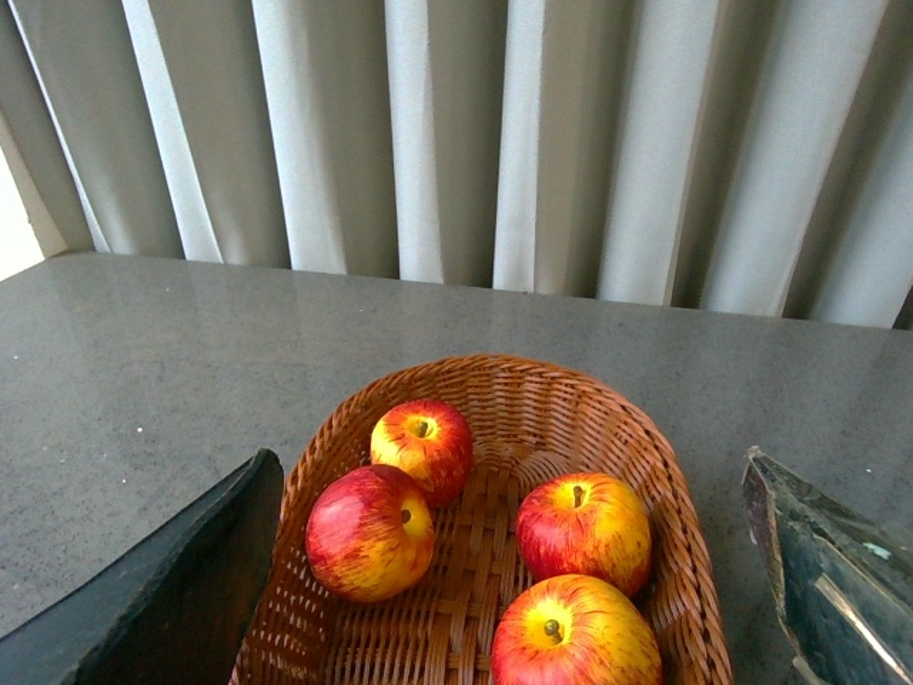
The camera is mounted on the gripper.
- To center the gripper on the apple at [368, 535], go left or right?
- Left
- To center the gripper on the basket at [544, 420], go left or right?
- Right
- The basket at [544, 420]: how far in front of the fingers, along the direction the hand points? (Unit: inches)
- 11.0in
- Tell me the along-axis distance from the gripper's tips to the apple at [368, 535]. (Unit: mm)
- 127mm
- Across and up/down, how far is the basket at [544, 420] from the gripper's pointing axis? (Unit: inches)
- Right by 2.4in, down by 7.9in
